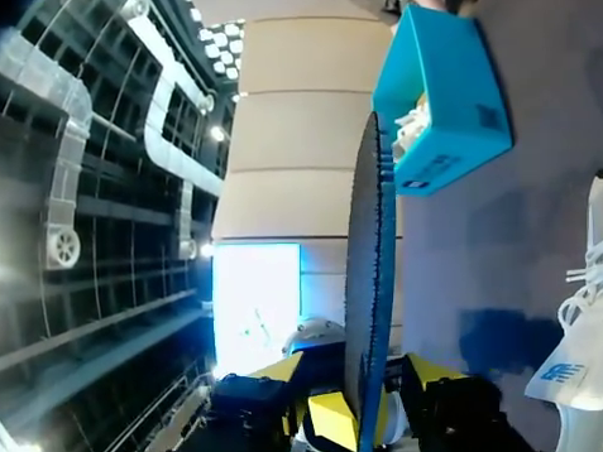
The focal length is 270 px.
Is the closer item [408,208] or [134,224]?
[408,208]

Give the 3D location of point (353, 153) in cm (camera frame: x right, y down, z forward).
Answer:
(42.4, -63.0, 219.9)

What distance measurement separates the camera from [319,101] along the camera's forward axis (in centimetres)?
227.2

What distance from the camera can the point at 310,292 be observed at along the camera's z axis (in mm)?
1902

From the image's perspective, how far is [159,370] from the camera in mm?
5328

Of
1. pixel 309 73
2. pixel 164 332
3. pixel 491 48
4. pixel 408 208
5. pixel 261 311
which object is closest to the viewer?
pixel 491 48

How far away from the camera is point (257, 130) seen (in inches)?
90.38

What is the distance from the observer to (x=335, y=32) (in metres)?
2.072

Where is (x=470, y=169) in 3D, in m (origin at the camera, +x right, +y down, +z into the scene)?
(0.304, -0.114, 0.411)

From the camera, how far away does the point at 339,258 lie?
1932 millimetres

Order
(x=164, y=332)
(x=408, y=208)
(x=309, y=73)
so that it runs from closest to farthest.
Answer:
1. (x=408, y=208)
2. (x=309, y=73)
3. (x=164, y=332)

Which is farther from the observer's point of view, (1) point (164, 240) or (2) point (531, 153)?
(1) point (164, 240)

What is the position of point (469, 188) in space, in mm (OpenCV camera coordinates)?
(310, -79, 426)

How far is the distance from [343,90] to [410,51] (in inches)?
78.58

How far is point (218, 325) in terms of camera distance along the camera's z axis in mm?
1761

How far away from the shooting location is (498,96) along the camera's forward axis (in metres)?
0.299

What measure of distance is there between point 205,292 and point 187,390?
3.011 metres

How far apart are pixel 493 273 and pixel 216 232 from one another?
75.43 inches

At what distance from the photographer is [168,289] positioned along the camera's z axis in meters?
6.256

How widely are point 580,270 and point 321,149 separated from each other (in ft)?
7.176

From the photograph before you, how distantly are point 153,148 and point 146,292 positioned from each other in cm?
319.5

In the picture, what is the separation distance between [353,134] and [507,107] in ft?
6.642

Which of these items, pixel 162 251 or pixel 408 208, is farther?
pixel 162 251
